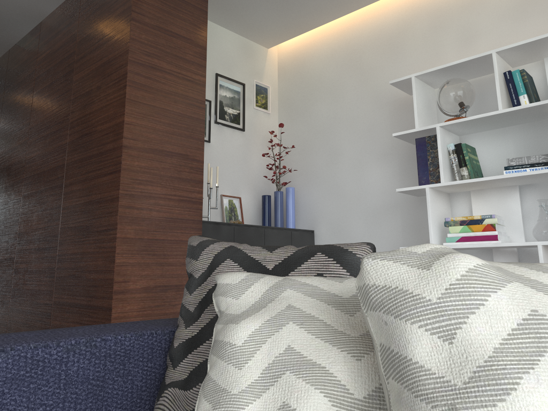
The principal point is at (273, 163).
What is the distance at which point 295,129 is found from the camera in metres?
4.03

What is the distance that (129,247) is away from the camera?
247cm

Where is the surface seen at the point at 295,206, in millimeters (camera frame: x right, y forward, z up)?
(174, 3898, -359)

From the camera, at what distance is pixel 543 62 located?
9.07 ft

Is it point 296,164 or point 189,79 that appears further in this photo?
point 296,164

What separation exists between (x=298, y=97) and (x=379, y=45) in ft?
2.70

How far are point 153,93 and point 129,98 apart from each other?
0.16m

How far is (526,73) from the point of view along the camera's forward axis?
266cm

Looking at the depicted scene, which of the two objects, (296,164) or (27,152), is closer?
(27,152)

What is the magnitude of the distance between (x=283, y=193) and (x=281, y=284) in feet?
10.6

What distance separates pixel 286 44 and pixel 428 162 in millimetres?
1933

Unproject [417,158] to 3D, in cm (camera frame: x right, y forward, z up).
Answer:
(90, 297, 3)

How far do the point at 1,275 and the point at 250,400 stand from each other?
139 inches

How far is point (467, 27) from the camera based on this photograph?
123 inches

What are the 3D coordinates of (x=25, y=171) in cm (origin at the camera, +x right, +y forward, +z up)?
(-182, 346, -6)

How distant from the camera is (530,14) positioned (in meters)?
2.86

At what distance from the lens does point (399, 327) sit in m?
0.53

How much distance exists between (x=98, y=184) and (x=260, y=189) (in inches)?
59.9

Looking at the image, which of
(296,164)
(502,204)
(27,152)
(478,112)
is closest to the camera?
(502,204)

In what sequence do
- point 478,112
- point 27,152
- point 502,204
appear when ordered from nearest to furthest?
point 502,204 < point 478,112 < point 27,152

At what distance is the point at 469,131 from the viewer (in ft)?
9.59

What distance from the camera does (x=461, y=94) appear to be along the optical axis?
9.11ft

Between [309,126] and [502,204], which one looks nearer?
[502,204]
